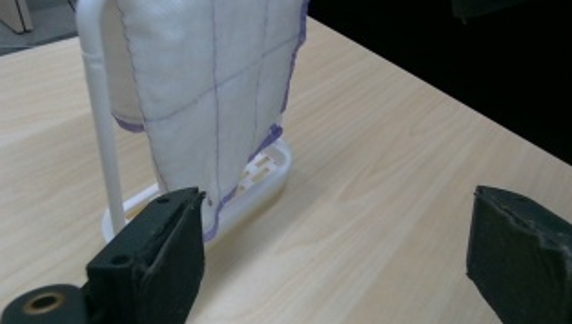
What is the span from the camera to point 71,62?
0.42 metres

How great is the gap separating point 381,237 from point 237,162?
0.15 meters

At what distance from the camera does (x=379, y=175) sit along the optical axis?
0.39 m

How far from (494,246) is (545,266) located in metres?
0.02

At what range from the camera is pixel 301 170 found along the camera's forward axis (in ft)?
1.22

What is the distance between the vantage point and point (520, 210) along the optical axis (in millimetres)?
83

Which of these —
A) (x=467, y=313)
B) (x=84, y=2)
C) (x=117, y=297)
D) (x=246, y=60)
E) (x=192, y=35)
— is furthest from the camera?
(x=467, y=313)

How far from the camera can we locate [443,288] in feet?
1.00

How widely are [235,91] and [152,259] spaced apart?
0.17 metres

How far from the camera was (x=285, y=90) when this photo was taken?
0.924 feet

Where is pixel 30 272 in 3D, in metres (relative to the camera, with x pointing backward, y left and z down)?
(-0.256, 0.163, 0.071)

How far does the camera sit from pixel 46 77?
1.298ft

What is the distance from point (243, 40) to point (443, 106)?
1.227 ft

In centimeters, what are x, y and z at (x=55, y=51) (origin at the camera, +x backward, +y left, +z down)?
(-42.8, 23.9, -11.4)

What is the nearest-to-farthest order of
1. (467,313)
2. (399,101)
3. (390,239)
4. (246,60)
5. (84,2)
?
1. (84,2)
2. (246,60)
3. (467,313)
4. (390,239)
5. (399,101)

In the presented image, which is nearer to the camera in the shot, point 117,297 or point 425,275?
point 117,297

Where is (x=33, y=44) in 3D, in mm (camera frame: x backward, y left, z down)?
(-1462, 890, -414)

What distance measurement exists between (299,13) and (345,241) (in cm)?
17.7

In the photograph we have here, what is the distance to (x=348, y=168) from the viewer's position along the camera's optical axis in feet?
1.27

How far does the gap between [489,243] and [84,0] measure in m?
0.15

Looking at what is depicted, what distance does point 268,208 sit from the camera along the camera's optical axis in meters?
0.33

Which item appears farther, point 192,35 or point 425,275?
point 425,275

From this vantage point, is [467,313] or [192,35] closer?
[192,35]
